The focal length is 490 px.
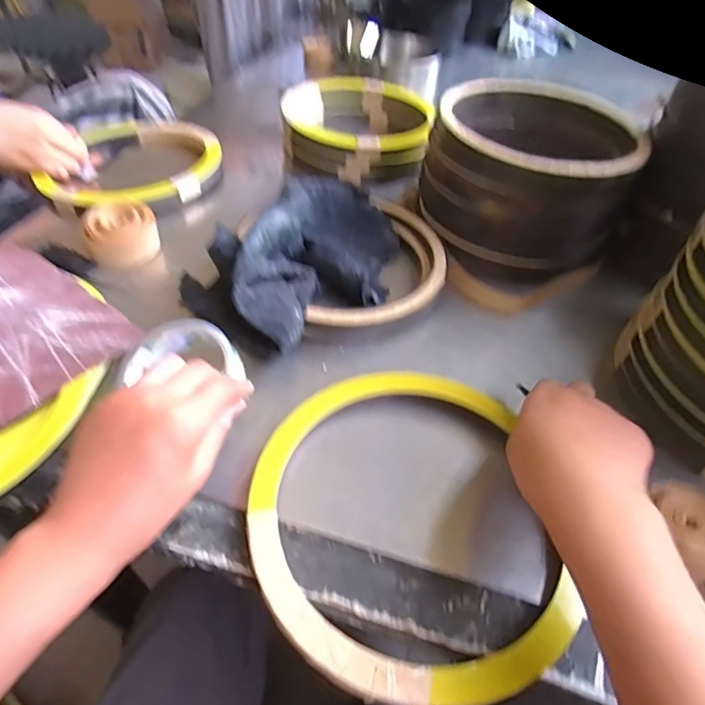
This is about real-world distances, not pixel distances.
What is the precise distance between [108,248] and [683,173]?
0.592 metres

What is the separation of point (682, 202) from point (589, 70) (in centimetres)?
85.0

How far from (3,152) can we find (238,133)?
2.787 feet

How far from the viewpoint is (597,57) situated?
3.762ft

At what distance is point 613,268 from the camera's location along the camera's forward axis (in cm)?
61.6

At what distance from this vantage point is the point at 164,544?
32.0cm

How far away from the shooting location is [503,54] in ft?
3.683

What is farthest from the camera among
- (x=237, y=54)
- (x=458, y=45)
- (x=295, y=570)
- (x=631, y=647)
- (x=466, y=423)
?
(x=237, y=54)

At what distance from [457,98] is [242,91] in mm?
951

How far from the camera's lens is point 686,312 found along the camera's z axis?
14.75 inches

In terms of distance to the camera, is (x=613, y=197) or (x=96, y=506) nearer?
(x=96, y=506)

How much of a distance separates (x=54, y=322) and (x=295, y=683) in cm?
79.1

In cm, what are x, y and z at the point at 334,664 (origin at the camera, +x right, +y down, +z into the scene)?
(-1.0, 17.1, 26.8)

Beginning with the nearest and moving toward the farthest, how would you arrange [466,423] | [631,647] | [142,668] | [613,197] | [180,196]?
[631,647], [466,423], [142,668], [613,197], [180,196]

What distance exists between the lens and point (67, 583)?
0.251 metres

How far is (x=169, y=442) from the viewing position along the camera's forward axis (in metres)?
0.276

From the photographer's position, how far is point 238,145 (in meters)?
1.368

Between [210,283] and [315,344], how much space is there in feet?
0.404

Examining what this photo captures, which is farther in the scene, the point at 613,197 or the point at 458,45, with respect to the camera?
the point at 458,45

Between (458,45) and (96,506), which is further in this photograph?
(458,45)

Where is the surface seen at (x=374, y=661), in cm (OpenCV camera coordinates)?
(1.2, 17.1, 27.0)

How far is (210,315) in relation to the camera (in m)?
0.458

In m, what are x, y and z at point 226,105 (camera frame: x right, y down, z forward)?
(-0.340, -0.670, 1.324)
